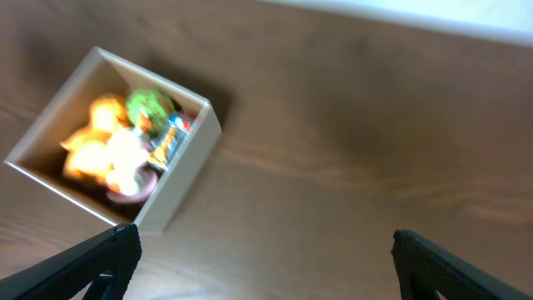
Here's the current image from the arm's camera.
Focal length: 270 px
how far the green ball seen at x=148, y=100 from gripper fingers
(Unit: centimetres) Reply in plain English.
Distance is 35.0 cm.
